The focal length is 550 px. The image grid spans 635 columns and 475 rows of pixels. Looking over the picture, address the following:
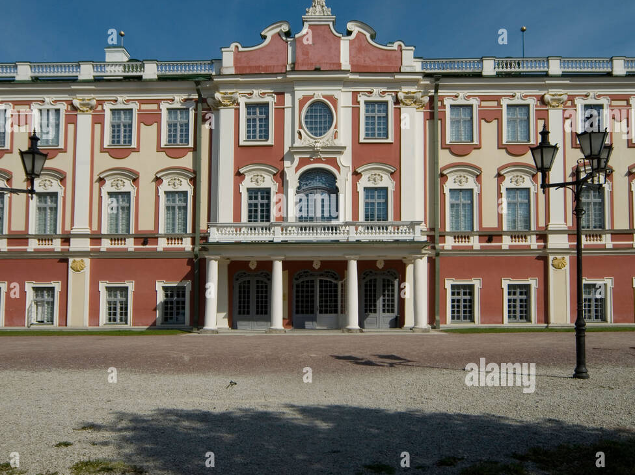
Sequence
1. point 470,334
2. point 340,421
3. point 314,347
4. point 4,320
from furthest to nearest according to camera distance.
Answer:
1. point 4,320
2. point 470,334
3. point 314,347
4. point 340,421

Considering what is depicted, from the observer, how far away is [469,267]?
1088 inches

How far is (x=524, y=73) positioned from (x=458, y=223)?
861 centimetres

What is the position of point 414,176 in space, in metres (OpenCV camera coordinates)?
(4.77, -3.04, 27.33)

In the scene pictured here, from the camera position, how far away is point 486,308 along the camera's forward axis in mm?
27459

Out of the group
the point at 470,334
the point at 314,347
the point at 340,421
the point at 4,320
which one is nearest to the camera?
the point at 340,421

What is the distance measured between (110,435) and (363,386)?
5.40m

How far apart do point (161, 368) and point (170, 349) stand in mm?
4266

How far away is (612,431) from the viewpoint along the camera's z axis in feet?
25.0

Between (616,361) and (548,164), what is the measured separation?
18.0ft

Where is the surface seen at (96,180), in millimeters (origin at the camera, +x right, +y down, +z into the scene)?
(-11418, -2942, 28311)

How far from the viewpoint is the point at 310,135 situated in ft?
89.9

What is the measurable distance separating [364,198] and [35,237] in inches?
662

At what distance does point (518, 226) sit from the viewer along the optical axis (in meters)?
27.9

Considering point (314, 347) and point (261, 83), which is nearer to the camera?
point (314, 347)

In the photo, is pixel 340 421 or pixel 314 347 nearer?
pixel 340 421

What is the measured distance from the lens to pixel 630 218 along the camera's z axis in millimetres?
27763

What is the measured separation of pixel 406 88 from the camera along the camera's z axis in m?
27.6

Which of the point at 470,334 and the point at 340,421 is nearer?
the point at 340,421

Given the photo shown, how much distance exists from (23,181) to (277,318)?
1533 centimetres

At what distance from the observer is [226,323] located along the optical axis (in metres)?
26.2

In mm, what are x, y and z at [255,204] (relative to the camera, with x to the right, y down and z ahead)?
(-3112, -1644, 27544)

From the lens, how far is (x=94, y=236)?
2785cm
